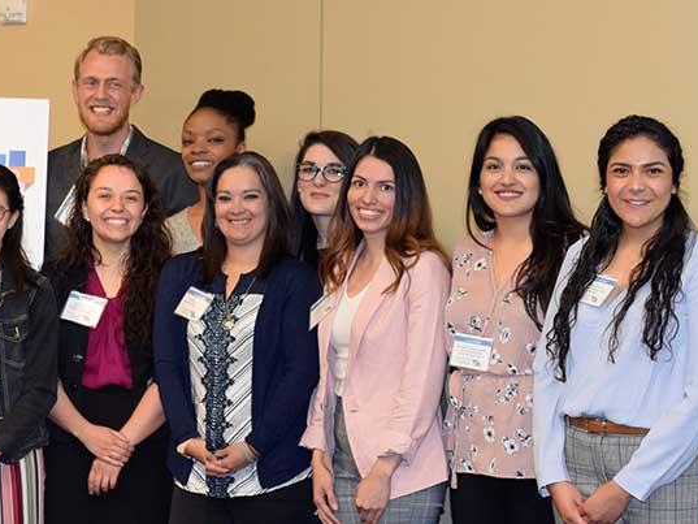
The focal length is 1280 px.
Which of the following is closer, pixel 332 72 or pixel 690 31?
pixel 690 31

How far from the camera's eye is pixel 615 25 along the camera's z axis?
4.38m

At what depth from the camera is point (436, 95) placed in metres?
5.09

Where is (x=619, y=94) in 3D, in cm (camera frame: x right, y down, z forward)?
(93, -58, 437)

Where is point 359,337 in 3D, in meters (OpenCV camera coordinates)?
(0.03, 0.21, 3.62)

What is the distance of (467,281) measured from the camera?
3.56m

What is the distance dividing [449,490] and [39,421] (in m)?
1.23

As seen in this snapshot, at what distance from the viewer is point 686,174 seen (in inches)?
164

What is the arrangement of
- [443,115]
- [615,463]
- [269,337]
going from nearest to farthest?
[615,463]
[269,337]
[443,115]

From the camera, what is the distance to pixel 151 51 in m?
6.59

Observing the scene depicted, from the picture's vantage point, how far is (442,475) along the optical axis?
355 centimetres

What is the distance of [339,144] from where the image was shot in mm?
4183

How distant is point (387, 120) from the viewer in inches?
209

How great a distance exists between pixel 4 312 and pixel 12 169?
2.26 feet

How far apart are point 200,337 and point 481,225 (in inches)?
35.0

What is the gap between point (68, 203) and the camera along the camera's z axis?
445 centimetres

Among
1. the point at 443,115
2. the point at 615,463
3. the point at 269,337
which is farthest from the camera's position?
the point at 443,115

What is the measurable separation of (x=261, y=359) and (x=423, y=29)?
1945 millimetres

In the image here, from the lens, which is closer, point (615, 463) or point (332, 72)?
point (615, 463)

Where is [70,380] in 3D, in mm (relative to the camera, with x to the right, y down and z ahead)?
(-856, 364, 3959)

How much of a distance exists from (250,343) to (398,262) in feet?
1.63

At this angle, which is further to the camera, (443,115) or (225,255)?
(443,115)

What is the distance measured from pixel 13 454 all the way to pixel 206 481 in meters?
0.59
